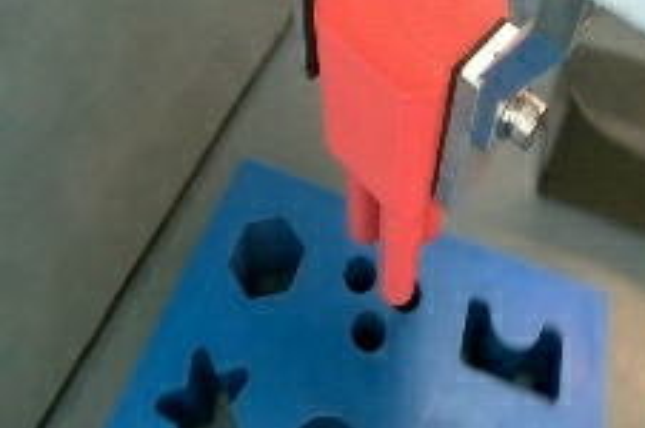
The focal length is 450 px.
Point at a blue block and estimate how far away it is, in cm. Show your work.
Position in the image: (478, 409)
Endpoints: (141, 363), (603, 363)
Size in the image = 603 - 141 = 462 px
True size: about 24.1 cm
Distance from the camera = focal length * true size / size in the image = 450 * 24.1 / 462 = 23.5 cm
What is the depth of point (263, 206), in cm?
27.6
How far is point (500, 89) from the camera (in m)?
0.110
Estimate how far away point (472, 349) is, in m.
0.268
